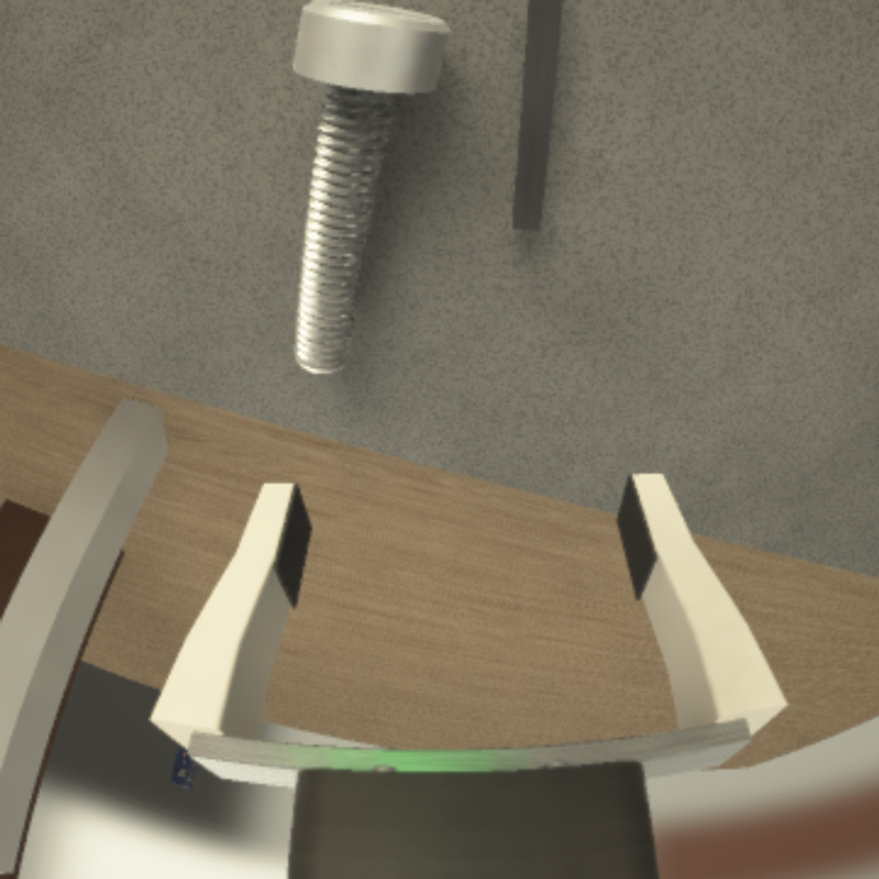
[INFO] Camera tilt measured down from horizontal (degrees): 43°
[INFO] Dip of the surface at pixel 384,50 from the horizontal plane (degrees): 21°
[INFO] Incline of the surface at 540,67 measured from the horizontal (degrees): 0°
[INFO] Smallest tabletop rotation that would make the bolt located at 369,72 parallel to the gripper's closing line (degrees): 74°
